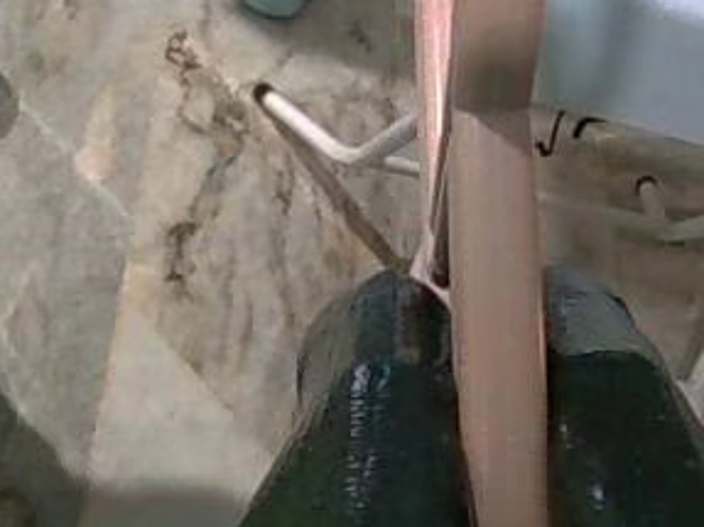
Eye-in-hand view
(1) What's the depth to the spot at (35,442)? Answer in a sentence.
Solution: It's about 82.5 centimeters away.
(2) How far is the spot at (199,111) from me, looking through this camera? Answer in a sentence.
Solution: It's roughly 106.4 centimeters from the lens.
(3) From the camera's point of view, is the spot at (528,300) more than 12 centimeters away? Yes or no?
Solution: no
